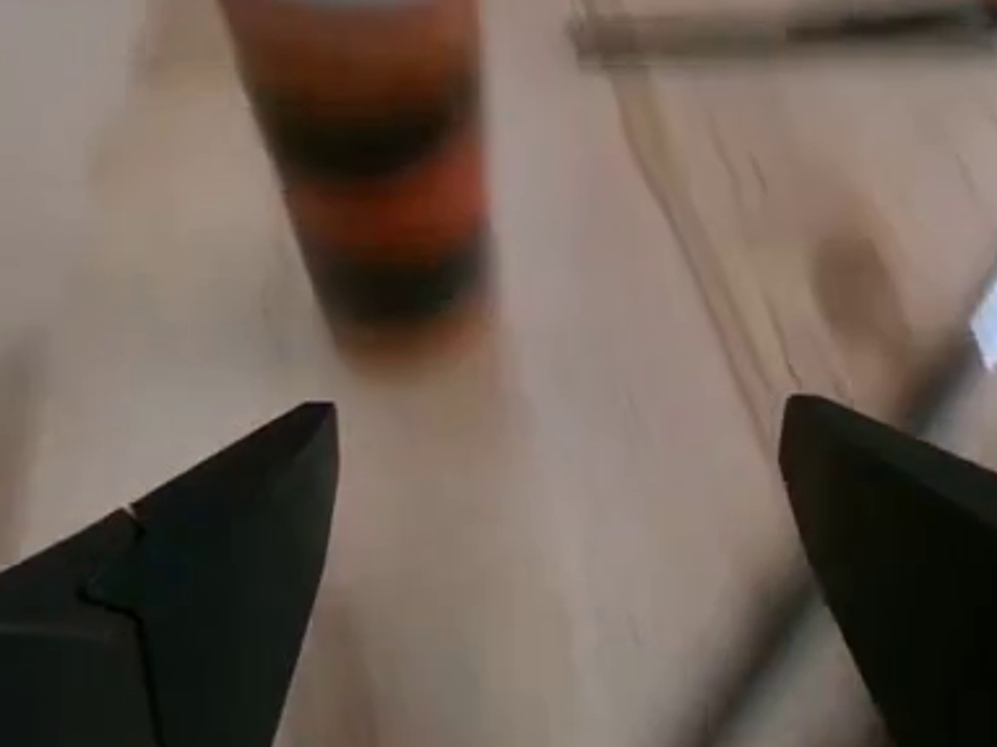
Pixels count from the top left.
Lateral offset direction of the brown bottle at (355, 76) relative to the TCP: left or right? Left
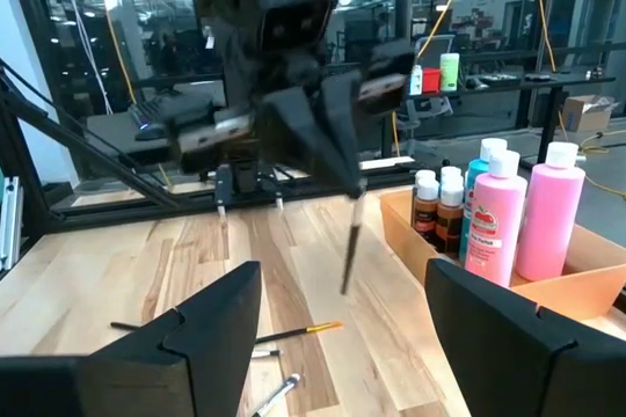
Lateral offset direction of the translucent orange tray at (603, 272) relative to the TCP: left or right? Right
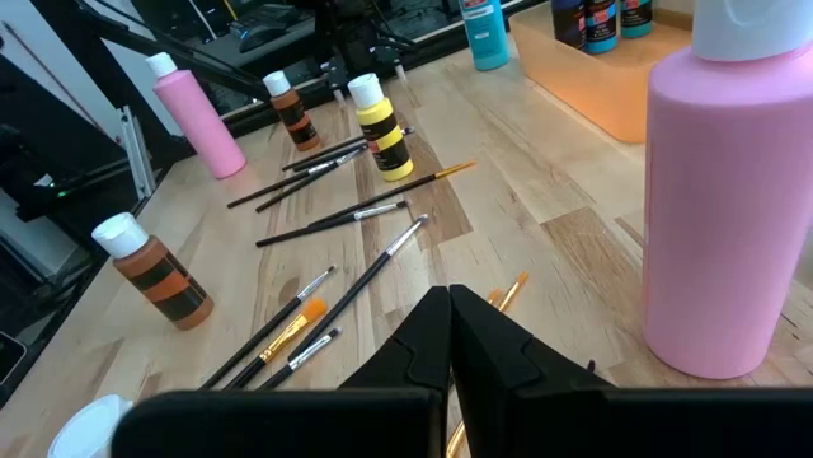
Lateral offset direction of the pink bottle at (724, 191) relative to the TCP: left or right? Right
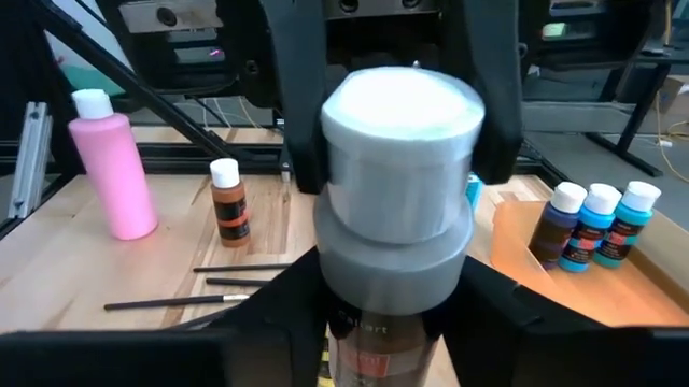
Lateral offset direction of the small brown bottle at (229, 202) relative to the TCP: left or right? Left
